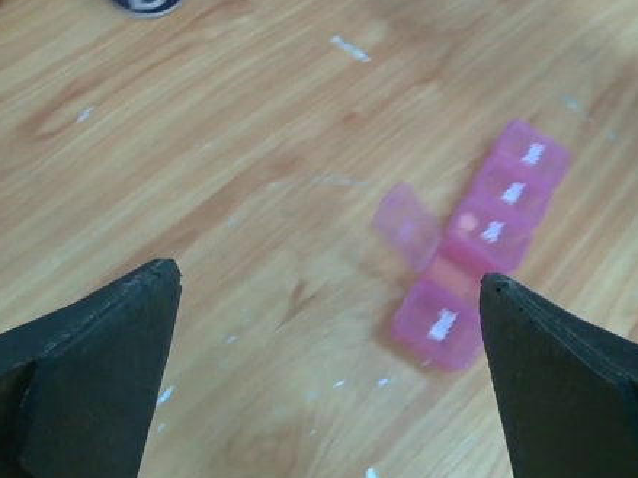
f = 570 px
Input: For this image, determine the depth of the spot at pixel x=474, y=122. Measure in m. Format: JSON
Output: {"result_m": 0.334}
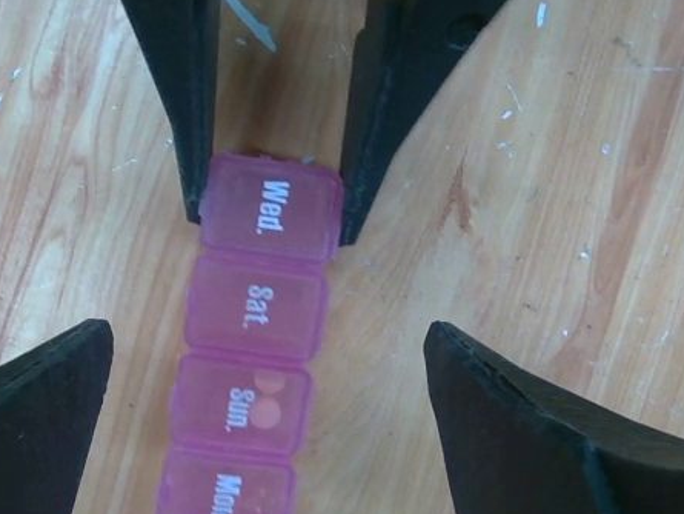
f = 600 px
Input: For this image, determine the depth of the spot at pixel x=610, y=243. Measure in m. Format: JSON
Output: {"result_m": 0.230}
